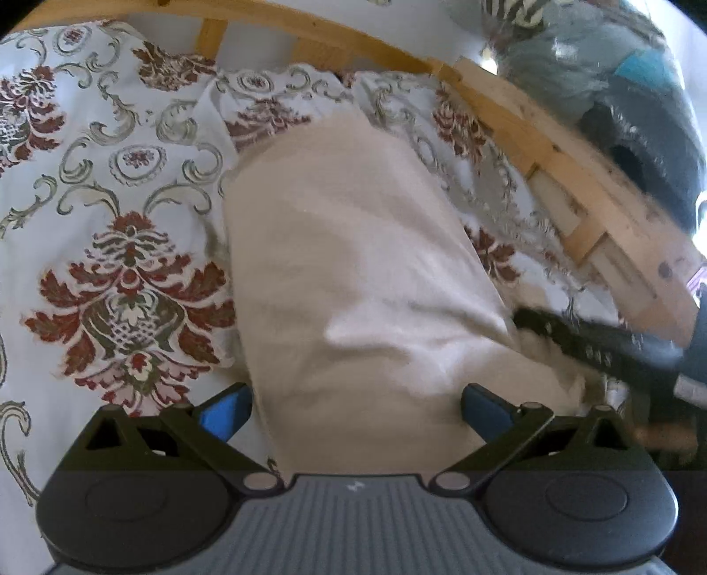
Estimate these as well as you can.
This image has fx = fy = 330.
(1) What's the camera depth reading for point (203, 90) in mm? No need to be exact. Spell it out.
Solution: Three hundred seventy-five millimetres
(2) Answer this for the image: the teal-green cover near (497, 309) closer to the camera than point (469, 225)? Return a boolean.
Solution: Teal-green cover not found
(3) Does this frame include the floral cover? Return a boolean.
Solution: True
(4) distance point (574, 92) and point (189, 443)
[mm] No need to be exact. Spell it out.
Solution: Six hundred seventy-two millimetres
